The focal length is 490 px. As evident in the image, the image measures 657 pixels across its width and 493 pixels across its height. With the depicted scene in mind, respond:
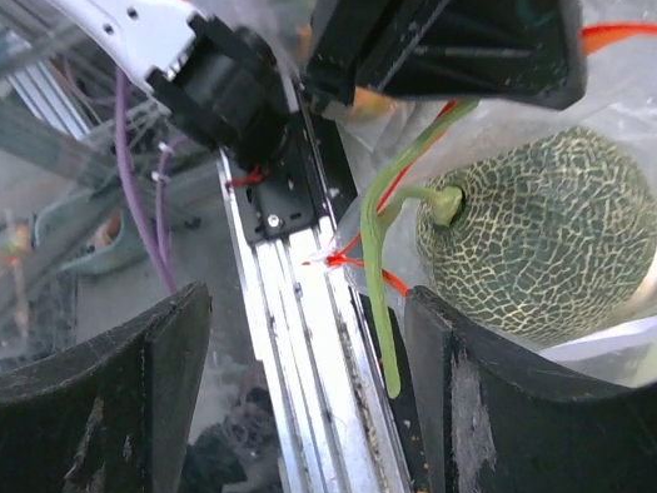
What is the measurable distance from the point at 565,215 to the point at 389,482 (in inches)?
10.07

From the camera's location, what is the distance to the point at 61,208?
133.6 cm

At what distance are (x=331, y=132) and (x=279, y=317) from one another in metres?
0.177

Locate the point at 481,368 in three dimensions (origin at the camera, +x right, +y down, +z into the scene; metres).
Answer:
(0.025, 0.020, 0.082)

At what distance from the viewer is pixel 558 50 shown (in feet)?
0.485

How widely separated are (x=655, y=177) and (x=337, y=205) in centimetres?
25.0

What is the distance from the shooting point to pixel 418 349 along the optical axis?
0.376ft

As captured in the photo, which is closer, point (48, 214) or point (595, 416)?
point (595, 416)

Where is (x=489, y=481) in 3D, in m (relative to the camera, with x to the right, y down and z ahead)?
(0.023, 0.033, 0.069)

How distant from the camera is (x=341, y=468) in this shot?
385 mm

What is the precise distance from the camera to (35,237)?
1.340 meters

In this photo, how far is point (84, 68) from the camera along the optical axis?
87.4cm

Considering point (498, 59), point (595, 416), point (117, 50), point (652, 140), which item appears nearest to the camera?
point (595, 416)

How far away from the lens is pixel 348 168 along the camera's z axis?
44.4cm

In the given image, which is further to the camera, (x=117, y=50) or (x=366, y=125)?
(x=366, y=125)

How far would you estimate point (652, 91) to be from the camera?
38.2cm

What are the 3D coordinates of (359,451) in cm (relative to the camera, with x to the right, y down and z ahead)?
(2.4, 15.8, 38.4)

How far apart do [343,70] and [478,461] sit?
0.325 feet

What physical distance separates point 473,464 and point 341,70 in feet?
0.325

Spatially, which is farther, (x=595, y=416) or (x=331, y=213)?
(x=331, y=213)

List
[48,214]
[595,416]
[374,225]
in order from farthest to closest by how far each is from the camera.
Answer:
[48,214], [374,225], [595,416]

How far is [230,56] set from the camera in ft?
1.094

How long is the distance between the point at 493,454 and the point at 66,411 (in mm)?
55
